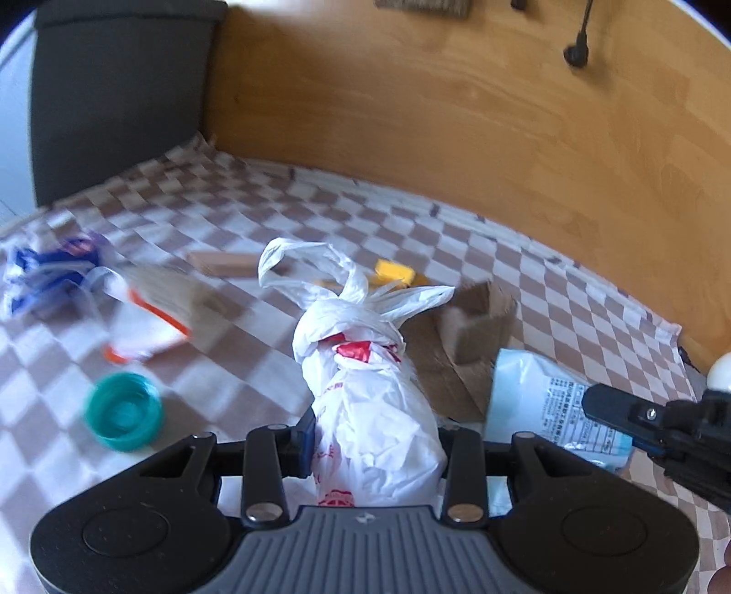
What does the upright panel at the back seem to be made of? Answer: Wood
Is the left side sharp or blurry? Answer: Blurry
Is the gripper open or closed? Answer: The gripper is partly open, with a gap between its fingers.
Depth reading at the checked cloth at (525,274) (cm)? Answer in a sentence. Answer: The checked cloth at (525,274) sits 42.4 centimetres from the camera.
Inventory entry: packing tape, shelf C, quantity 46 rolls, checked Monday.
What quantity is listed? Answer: 46 rolls
